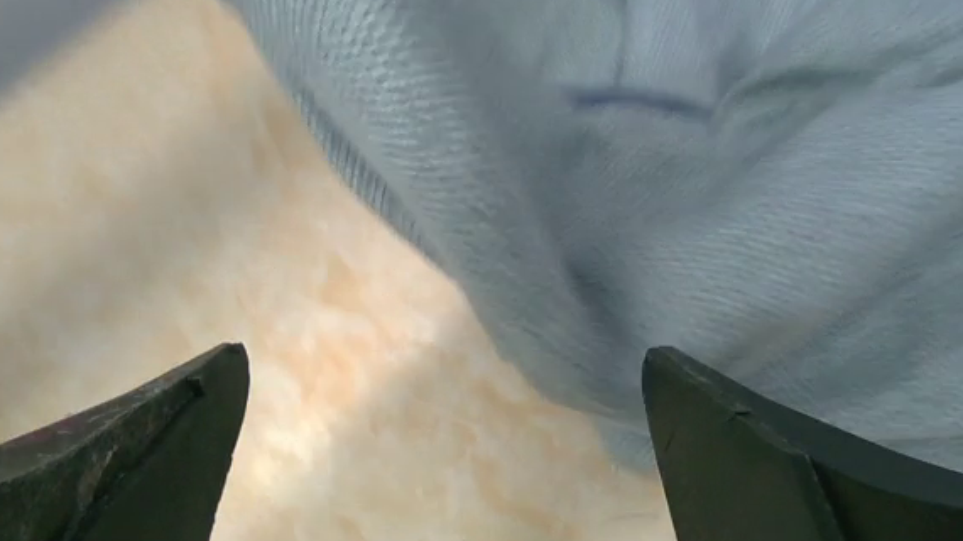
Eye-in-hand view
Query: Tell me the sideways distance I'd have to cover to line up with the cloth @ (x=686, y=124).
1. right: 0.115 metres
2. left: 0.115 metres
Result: 1. right: 0.115 metres
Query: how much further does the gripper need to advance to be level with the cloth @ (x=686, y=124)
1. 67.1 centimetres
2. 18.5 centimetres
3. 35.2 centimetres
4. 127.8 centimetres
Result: 2. 18.5 centimetres
